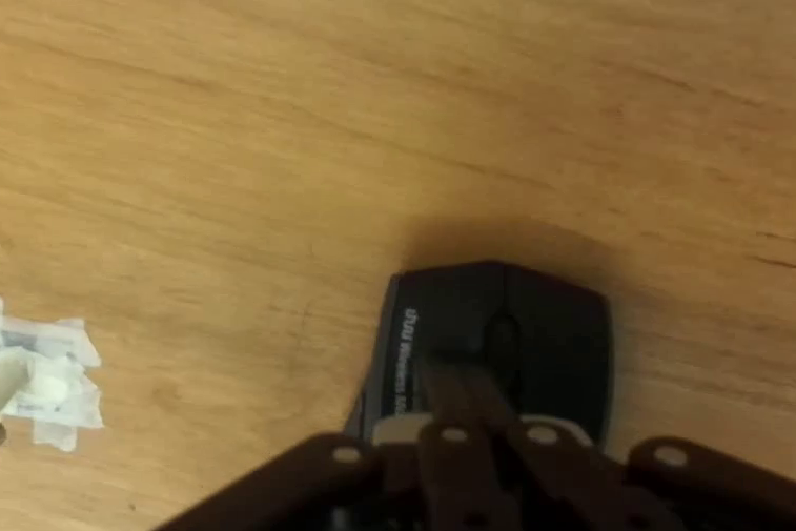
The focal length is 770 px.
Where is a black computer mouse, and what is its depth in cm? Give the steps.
Location: (488, 312)
Endpoints: (375, 350), (611, 354)
Apparent span = √((611 - 375)² + (354 - 350)²) = 236 px
Real span ≈ 5.6 cm
Distance = focal length × real span / apparent span = 770 × 5.6 / 236 = 18.3 cm
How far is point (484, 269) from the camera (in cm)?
18.3
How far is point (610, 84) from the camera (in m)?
0.18
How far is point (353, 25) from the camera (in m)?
0.18
